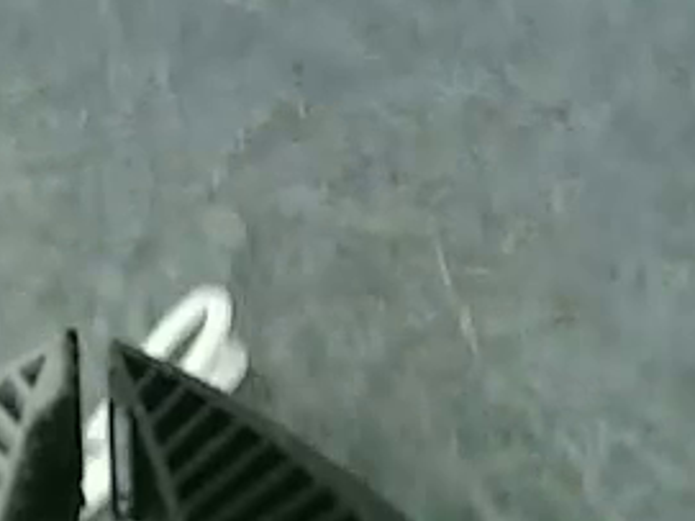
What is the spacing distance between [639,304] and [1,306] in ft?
0.537

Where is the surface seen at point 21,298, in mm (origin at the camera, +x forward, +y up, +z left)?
(288, -10, 83)

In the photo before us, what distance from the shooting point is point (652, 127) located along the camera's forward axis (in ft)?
1.112

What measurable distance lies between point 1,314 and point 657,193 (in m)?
0.179

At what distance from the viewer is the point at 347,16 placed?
341 millimetres

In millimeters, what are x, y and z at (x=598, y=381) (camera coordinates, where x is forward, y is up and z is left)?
(300, -29, -62)

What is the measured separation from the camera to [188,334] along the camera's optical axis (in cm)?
28.7

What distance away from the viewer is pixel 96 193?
1.001 ft

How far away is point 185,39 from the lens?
0.331 meters

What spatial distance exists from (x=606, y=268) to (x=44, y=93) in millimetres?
160

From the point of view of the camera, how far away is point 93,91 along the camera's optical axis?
0.319 meters

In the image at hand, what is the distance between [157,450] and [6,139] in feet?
0.706

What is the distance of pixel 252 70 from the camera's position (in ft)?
1.077

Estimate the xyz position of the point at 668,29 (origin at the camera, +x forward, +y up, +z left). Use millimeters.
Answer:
(355, 69, -95)

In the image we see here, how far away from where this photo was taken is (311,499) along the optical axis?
104mm

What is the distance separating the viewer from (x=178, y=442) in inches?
4.52
